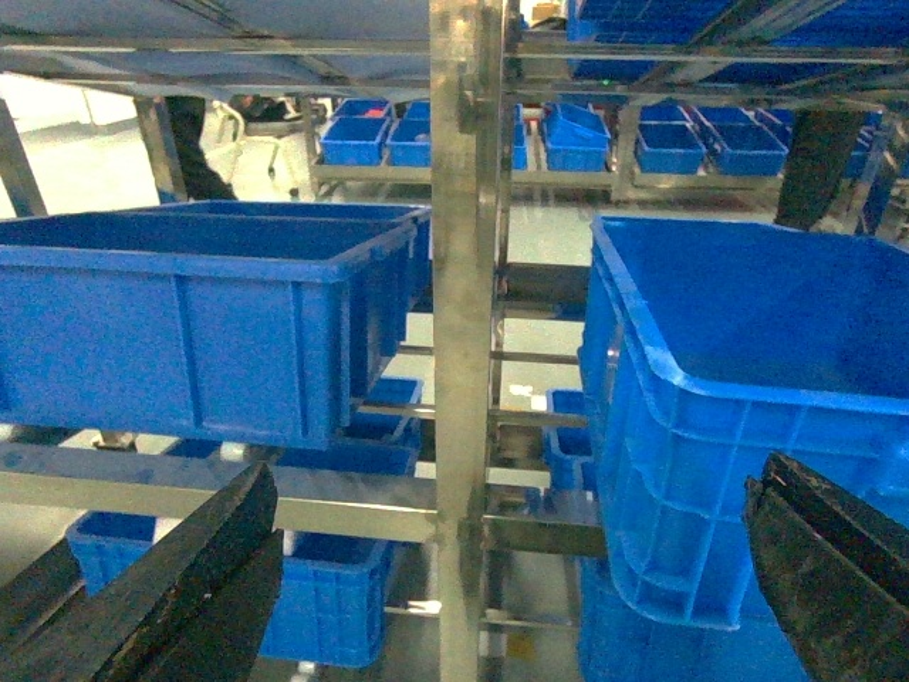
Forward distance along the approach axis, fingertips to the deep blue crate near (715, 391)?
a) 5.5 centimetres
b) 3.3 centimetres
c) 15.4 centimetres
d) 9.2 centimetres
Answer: c
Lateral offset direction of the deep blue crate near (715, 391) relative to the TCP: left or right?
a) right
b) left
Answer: a
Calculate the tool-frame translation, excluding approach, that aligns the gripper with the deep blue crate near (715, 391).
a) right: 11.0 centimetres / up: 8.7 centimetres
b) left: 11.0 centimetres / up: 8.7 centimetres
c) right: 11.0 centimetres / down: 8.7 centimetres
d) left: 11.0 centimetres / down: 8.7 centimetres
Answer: c
